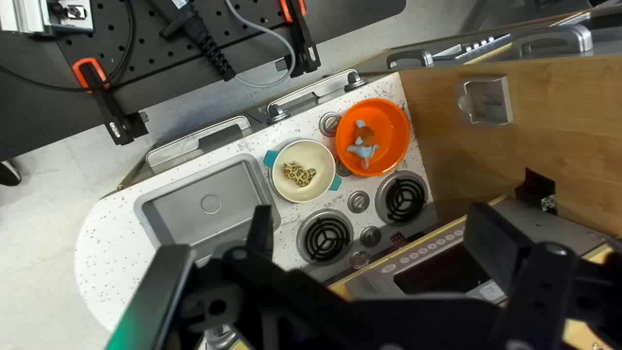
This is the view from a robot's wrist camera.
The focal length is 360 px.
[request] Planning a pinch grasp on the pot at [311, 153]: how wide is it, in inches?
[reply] 5.2 in.
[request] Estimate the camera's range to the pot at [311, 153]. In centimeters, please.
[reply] 73.1 cm.
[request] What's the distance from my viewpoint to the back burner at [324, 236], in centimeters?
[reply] 82.2 cm.
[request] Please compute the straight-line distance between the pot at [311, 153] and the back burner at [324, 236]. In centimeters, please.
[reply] 21.1 cm.
